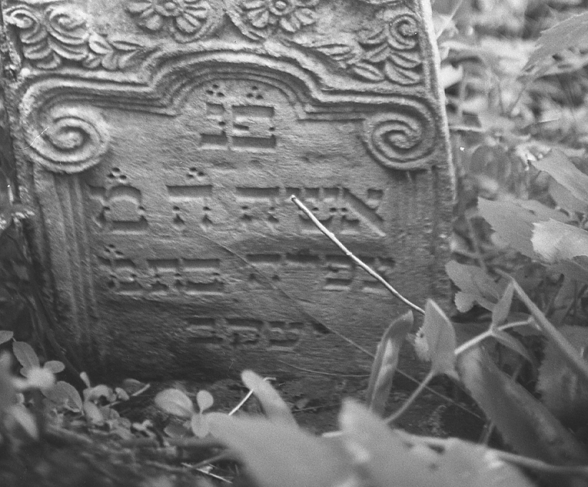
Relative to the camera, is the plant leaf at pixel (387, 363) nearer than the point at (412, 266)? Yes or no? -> Yes
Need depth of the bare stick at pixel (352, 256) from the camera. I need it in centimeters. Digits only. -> 109.8
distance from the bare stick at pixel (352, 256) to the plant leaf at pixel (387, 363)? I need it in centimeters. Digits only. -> 17.8
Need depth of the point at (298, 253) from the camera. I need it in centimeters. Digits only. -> 118.3
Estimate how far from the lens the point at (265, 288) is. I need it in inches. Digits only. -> 47.0
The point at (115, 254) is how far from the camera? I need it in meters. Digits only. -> 1.181
